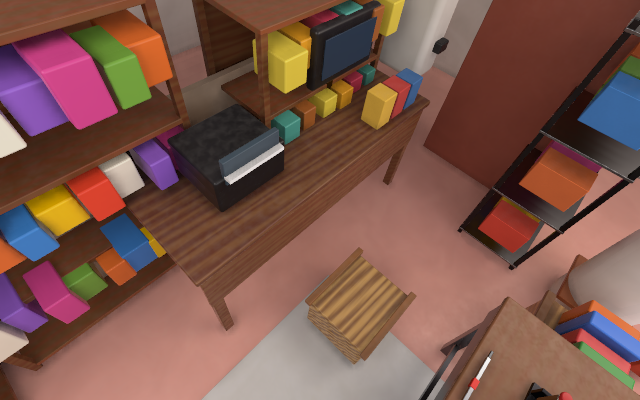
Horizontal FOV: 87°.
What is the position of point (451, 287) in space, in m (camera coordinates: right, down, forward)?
(0.928, 0.617, 2.366)

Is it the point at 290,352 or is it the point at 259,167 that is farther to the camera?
the point at 290,352

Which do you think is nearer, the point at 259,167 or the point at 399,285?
the point at 259,167

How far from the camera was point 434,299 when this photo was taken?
2303 mm

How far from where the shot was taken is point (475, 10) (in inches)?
132.17

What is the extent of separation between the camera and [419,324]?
2193 mm

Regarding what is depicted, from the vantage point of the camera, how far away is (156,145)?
1484 mm

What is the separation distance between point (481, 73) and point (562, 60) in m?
0.495

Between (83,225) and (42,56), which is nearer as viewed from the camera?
(42,56)

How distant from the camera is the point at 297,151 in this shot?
5.996 ft

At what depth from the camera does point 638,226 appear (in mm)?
2851

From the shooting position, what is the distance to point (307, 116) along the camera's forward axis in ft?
6.107

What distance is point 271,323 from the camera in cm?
211.0

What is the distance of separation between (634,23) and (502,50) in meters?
0.973

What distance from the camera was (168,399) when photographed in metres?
1.828

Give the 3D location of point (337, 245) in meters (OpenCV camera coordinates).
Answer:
(0.129, 0.336, 2.476)

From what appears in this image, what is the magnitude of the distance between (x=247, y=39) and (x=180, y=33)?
2.085m

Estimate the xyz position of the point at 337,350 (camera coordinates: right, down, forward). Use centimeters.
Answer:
(10.7, 91.8, 204.6)

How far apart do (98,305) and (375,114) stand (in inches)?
78.63

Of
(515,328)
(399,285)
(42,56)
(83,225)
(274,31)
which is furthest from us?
(399,285)

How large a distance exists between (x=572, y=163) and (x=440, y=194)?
1.065m

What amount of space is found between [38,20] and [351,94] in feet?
4.884

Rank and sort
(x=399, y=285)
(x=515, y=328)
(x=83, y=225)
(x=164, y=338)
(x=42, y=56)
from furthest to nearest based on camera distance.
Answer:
(x=399, y=285)
(x=164, y=338)
(x=83, y=225)
(x=515, y=328)
(x=42, y=56)
